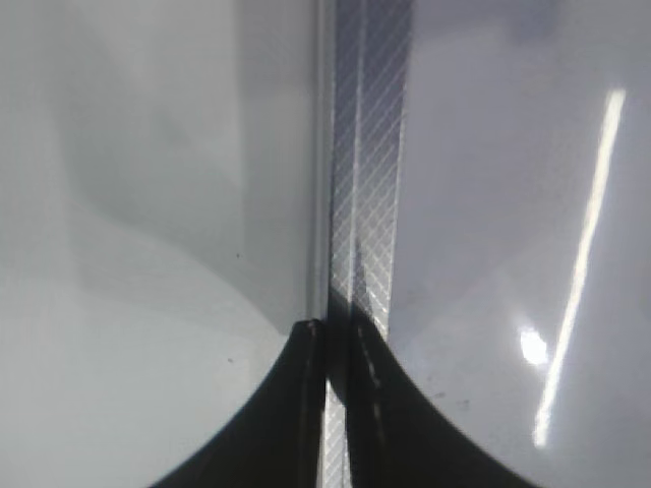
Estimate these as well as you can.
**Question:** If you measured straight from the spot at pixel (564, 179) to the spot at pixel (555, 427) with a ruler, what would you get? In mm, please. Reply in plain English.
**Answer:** Measured in 3D, the distance from the spot at pixel (564, 179) to the spot at pixel (555, 427) is 81mm.

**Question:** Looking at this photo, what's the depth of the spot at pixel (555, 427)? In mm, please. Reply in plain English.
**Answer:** The spot at pixel (555, 427) is at a depth of 156mm.

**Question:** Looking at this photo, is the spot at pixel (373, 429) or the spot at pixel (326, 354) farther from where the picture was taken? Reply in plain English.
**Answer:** Comparing how far the spot at pixel (373, 429) and the spot at pixel (326, 354) are from the camera, the farther is the spot at pixel (326, 354).

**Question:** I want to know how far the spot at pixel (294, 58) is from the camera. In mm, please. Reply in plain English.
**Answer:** The camera's distance to the spot at pixel (294, 58) comes out to 106mm.

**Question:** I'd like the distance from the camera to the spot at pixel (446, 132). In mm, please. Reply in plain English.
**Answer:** The spot at pixel (446, 132) lies at roughly 113mm from the camera.

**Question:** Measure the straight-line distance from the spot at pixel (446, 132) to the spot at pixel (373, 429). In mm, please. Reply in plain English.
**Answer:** The Euclidean distance from the spot at pixel (446, 132) to the spot at pixel (373, 429) measures 67mm.

